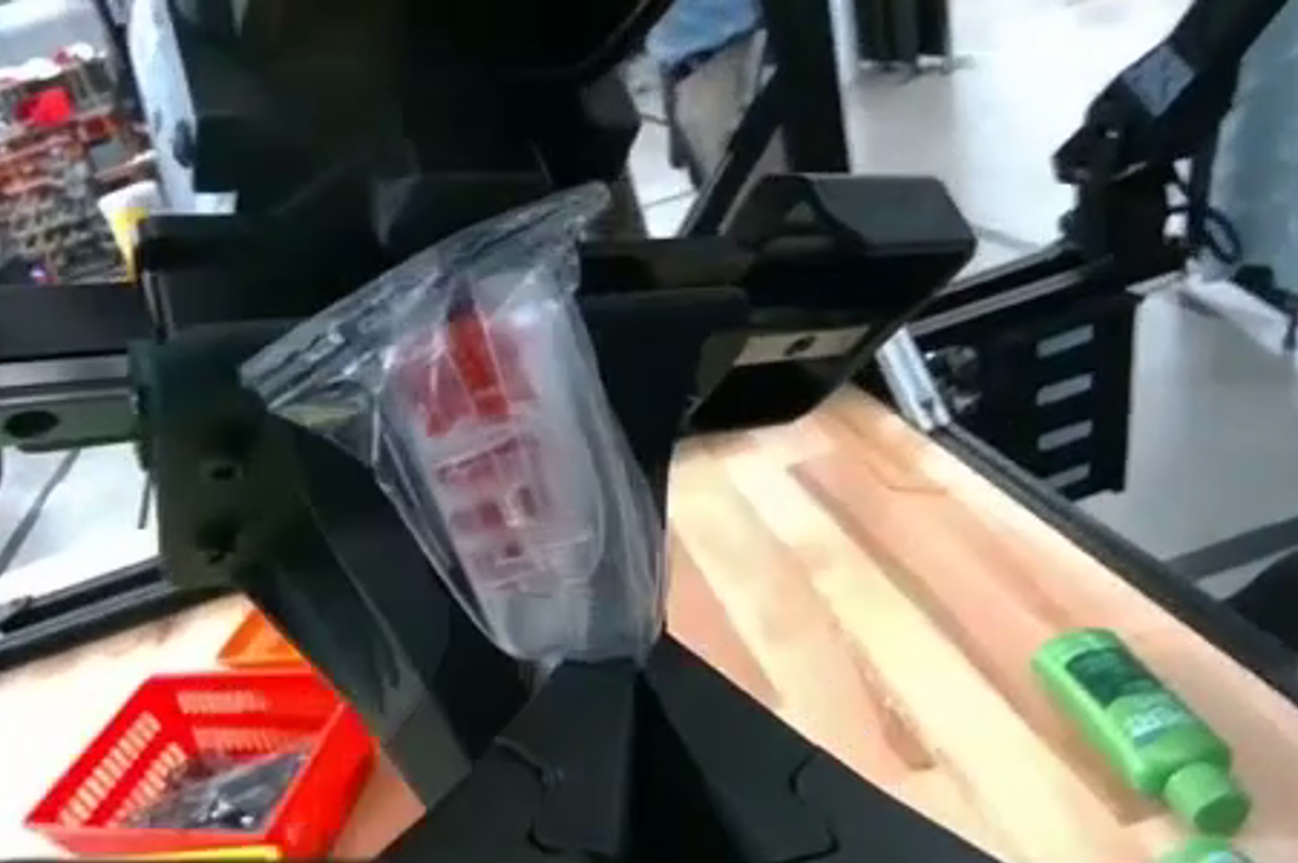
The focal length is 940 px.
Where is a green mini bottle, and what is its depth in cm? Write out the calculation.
Position in the image: (1164, 749)
Edges: (1113, 764), (1178, 699)
Size in pixels = sqrt((1178 - 1113)^2 + (764 - 699)^2) = 92 px
Real size: about 3.8 cm
Depth = focal length * real size / size in pixels = 940 * 3.8 / 92 = 38.8 cm
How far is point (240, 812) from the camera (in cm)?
48.5
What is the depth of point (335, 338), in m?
0.110
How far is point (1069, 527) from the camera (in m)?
0.520
